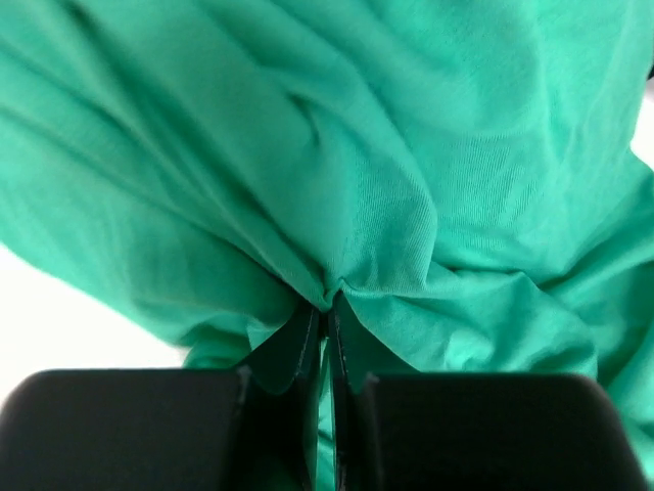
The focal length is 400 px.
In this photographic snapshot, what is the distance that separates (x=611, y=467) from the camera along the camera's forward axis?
2.9 cm

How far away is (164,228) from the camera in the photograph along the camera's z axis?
0.421 ft

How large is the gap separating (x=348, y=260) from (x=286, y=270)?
2.0 cm

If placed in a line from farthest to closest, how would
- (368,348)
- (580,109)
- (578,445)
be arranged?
(580,109)
(368,348)
(578,445)

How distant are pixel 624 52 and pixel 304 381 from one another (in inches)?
4.78

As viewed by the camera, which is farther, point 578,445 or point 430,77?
point 430,77

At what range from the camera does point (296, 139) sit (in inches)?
4.19

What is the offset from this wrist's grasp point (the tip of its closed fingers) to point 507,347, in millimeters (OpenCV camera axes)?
(76, 23, 17)

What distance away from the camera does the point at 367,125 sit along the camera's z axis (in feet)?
0.329

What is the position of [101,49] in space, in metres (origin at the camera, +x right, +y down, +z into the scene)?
(-0.060, -0.053, 0.105)

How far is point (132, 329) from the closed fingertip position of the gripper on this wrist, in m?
0.107

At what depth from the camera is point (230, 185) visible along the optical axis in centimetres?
11.8

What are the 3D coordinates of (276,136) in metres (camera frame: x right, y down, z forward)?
(-0.014, -0.031, 0.107)

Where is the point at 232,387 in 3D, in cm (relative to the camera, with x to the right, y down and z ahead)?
(-0.9, 1.2, 3.6)

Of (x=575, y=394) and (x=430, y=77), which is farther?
(x=430, y=77)

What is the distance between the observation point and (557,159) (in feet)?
0.394

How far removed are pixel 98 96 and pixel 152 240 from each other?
0.044 metres

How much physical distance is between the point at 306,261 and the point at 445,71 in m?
0.066

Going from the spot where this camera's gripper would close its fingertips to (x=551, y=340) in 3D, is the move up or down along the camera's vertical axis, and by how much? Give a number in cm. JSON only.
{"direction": "down", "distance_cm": 2.0}

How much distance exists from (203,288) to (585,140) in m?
0.132

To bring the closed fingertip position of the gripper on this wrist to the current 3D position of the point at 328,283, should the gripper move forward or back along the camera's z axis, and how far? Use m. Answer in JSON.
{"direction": "back", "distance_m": 0.020}

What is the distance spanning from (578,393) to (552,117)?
0.099m

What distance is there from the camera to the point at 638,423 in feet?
0.509

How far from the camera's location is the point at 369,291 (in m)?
0.131

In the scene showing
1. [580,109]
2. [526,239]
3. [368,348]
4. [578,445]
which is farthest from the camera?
[526,239]

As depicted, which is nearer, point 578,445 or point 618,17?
point 578,445

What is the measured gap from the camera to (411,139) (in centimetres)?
10.4
